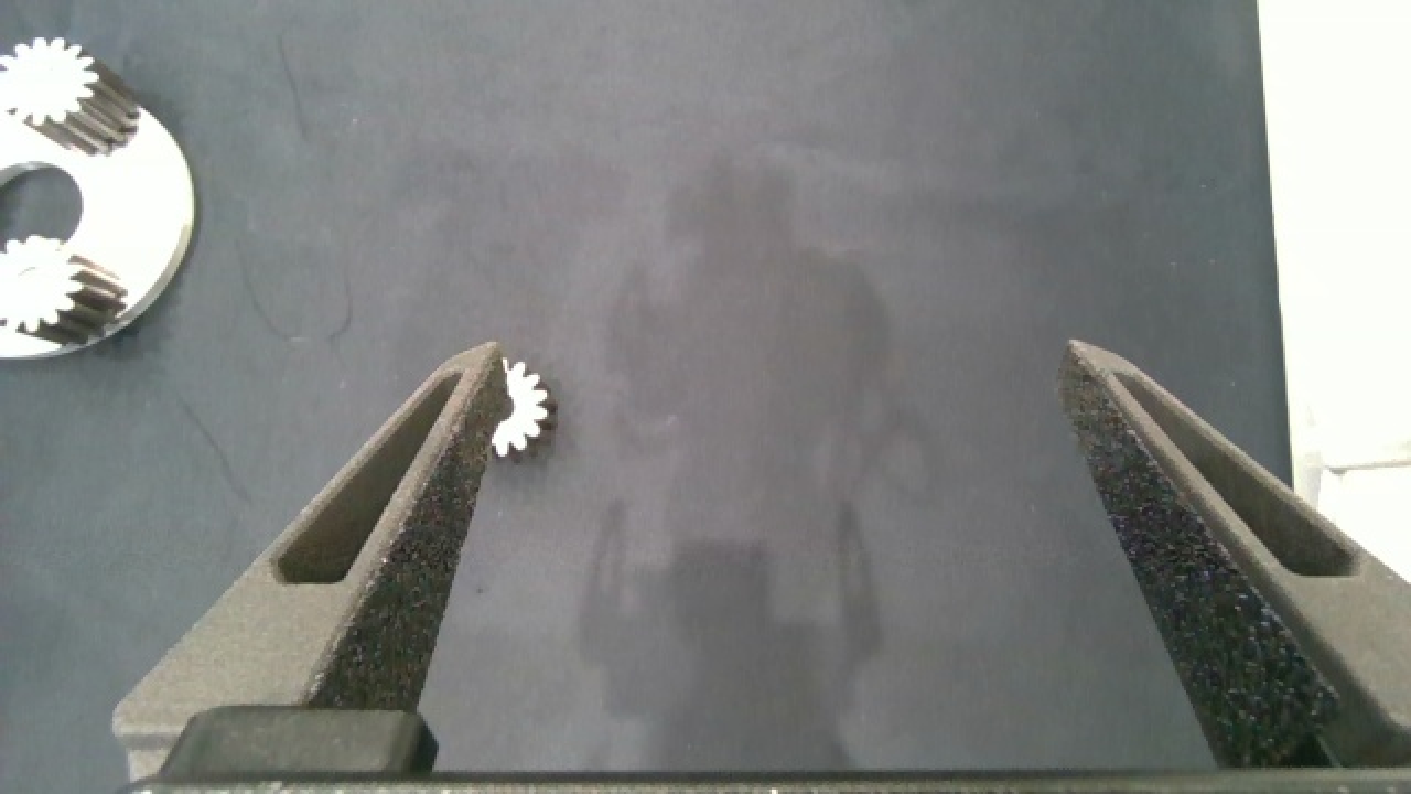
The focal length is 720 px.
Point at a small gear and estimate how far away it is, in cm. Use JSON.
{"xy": [60, 296], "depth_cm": 30.3}
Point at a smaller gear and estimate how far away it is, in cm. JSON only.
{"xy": [67, 95], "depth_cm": 31.9}
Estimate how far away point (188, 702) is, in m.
0.064
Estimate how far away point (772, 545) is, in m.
0.329
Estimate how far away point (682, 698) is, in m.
0.316
